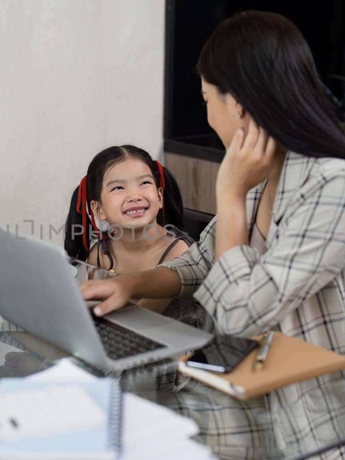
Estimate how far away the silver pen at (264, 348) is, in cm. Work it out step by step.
Edges: (271, 331), (256, 370)
Real span across the line of sight ≈ 6.1 cm
Apparent span = √((271 − 256)² + (370 − 331)²) = 42 px
Focal length ≈ 740 px
Distance = focal length × real span / apparent span = 740 × 6.1 / 42 = 107.5 cm
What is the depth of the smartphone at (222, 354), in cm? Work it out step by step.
Edges: (186, 363), (259, 343)
Real span across the line of sight ≈ 11.0 cm
Apparent span = √((259 − 186)² + (363 − 343)²) = 76 px
Distance = focal length × real span / apparent span = 740 × 11.0 / 76 = 107.1 cm
